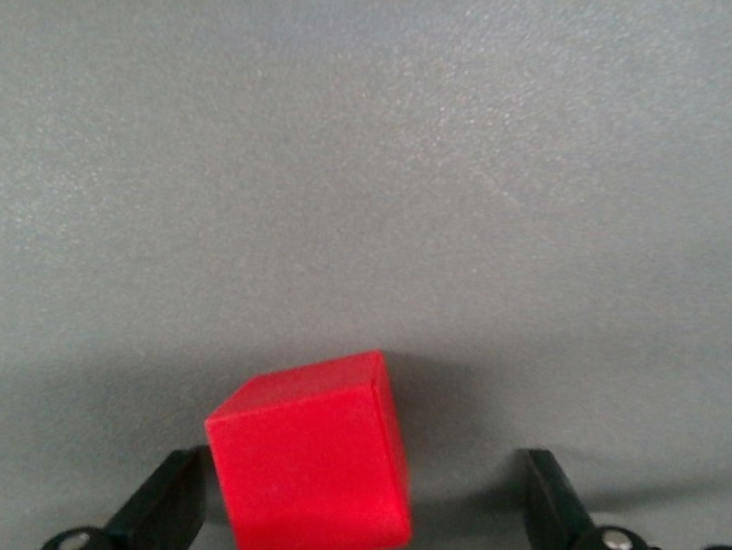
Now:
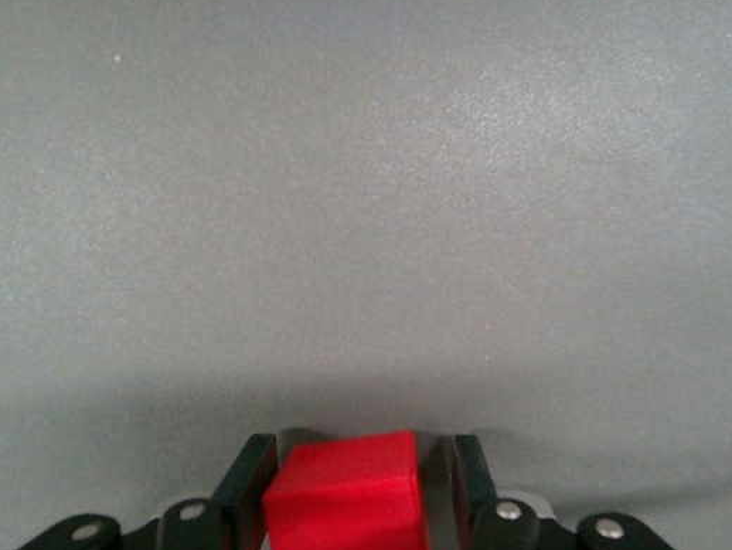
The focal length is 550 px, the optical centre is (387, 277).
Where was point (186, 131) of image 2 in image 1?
[136, 10]
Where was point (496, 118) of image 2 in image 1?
out of view
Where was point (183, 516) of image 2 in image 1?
on the gripper
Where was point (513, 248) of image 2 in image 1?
[512, 150]
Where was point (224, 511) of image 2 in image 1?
on the gripper
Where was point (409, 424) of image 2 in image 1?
[392, 350]
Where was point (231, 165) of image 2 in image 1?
[189, 51]
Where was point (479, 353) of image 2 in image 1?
[472, 270]
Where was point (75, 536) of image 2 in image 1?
on the gripper
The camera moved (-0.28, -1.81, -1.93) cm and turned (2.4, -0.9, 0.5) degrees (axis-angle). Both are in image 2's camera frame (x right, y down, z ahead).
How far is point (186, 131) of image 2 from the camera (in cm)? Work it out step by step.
In image 1: (136, 10)
Lens distortion: small
With the camera's turn undone = (136, 10) rotated by (-2.4, 0.9, -0.5) degrees = (149, 42)
Disparity in y = 42 - 131 = -89 px
Pixels from centre = 42 - 277 = -235 px
Depth = (focal length × move down - pixels from centre × move ahead) / disparity = (550 × (-1.81) - (-235) × (-1.93)) / (-89) = (-995.5 - 453.55) / (-89) = -1449.05 / (-89) = 16.3 cm
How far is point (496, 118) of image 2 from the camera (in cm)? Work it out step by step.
In image 1: out of view, so can't triangulate
Depth ≈ 15.8 cm
